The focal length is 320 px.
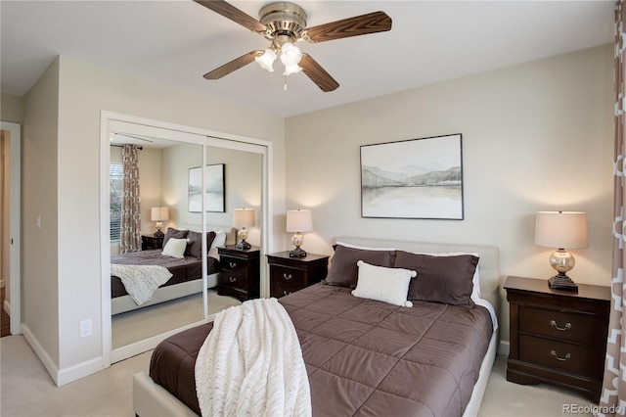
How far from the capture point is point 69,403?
222 centimetres

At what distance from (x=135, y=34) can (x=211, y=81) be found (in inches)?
36.0

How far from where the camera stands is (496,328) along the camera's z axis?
2.61 metres

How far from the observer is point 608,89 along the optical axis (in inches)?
93.2

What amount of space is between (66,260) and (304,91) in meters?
2.63

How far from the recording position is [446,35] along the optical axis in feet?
7.32

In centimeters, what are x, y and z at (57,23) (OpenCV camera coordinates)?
(-166, -120, 205)

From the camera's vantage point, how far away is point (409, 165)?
3.29 m

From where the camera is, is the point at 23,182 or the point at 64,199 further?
the point at 23,182

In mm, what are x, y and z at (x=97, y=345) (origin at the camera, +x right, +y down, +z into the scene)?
(-1812, 1146, 2652)

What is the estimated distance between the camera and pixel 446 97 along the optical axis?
10.1 ft

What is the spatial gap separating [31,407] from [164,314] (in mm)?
1198

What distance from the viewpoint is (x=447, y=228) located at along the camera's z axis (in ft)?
10.2

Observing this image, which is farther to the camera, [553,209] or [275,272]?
[275,272]

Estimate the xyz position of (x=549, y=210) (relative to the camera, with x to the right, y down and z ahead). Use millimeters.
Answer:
(1960, 20, 2619)

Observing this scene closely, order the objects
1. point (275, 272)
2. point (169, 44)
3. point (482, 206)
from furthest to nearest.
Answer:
point (275, 272) → point (482, 206) → point (169, 44)

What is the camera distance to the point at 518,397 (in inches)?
86.8

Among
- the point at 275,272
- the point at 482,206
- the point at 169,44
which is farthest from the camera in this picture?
the point at 275,272

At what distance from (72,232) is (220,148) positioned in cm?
167

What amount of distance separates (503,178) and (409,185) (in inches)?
33.1

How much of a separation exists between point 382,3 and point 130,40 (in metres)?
1.77

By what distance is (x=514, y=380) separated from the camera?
2.37m

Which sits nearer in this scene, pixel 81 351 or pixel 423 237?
pixel 81 351
